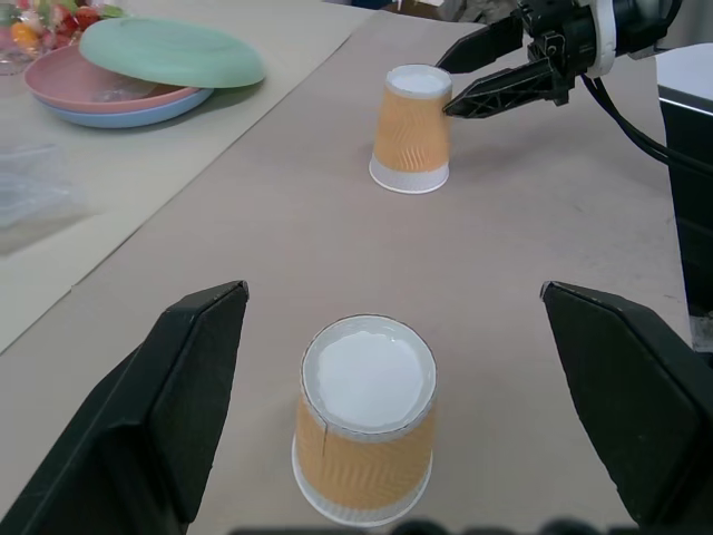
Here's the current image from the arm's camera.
depth of the spot at pixel [660, 406]
Tell me briefly.
About 2.6 in.
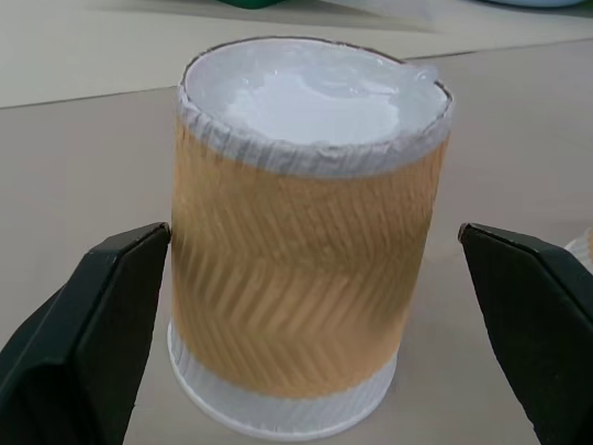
depth of the spot at pixel [270, 233]
Tell me briefly.
About 3.2 in.
